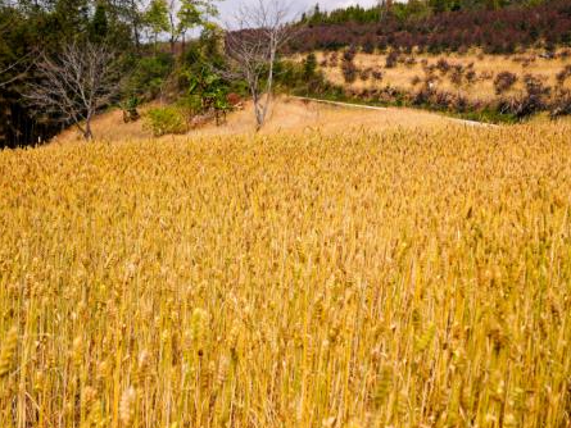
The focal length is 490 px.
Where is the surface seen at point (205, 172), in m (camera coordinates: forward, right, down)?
(8.15, -1.37, -0.71)

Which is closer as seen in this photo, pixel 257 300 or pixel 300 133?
pixel 257 300

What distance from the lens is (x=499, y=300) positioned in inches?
106

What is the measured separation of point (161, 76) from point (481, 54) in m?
27.2

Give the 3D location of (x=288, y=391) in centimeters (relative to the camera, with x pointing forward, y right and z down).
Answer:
(241, 0, 86)

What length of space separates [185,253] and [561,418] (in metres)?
2.73

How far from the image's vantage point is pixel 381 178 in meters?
7.23

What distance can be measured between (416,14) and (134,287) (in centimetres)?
5508

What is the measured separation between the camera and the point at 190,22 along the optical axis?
45.8 metres

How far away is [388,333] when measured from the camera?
232 cm

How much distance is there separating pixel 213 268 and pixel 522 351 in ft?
6.58

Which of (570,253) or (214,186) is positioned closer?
(570,253)

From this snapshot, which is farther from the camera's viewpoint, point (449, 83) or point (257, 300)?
point (449, 83)

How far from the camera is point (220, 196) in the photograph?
611 centimetres

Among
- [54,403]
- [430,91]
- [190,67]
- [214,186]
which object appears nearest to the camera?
[54,403]

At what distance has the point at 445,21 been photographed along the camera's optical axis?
144ft

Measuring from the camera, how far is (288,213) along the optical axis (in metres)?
5.55

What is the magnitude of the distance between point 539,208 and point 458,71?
30.6 m

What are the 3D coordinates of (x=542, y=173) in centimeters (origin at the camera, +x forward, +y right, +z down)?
(725, 352, -57)

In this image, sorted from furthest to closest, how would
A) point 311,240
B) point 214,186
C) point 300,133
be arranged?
point 300,133 > point 214,186 > point 311,240

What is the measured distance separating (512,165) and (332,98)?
28.0m

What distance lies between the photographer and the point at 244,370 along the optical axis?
2411 millimetres

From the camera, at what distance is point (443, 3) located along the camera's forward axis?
5378 centimetres
